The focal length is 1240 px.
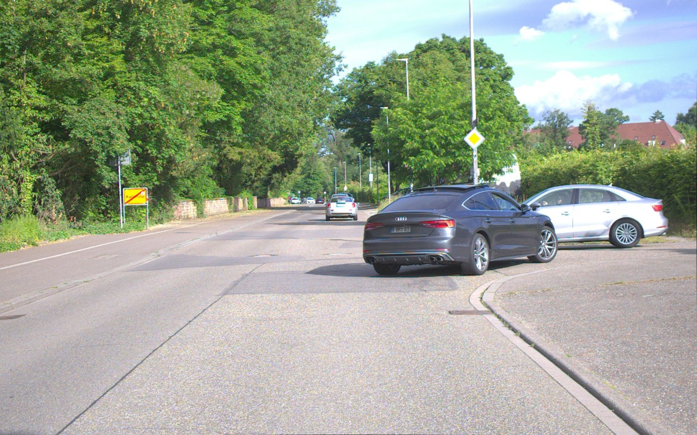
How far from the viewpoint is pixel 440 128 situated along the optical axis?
51851 millimetres

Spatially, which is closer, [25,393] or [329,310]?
[25,393]

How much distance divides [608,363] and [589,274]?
8.07 meters

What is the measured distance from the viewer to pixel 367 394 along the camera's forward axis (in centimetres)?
920

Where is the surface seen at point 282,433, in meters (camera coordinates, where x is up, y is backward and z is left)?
(-1.38, -7.81, 0.40)

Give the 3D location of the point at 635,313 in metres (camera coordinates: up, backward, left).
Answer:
(-1.11, -13.89, -3.23)

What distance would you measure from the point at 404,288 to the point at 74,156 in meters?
33.1

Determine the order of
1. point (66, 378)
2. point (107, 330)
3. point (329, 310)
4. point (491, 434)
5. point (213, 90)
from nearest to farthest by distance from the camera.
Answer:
point (491, 434) < point (66, 378) < point (107, 330) < point (329, 310) < point (213, 90)

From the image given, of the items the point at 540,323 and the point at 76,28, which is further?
the point at 76,28

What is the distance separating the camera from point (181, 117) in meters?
52.8

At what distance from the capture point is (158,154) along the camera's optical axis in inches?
2318

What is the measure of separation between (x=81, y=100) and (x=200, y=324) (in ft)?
115

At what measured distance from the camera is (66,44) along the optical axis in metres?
47.9

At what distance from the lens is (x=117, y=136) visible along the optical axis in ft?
149

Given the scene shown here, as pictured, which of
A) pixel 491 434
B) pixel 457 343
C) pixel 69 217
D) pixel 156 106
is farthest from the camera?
pixel 156 106

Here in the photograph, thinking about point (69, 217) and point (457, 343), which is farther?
point (69, 217)

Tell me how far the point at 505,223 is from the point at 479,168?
33423 millimetres

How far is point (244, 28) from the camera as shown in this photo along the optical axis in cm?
7179

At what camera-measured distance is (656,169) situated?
3571 centimetres

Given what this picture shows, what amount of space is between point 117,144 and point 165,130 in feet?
21.2

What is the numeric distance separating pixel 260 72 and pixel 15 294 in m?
51.2

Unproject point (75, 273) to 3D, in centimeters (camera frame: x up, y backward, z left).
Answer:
(-121, -2534, 551)

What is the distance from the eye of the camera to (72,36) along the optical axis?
4660 centimetres
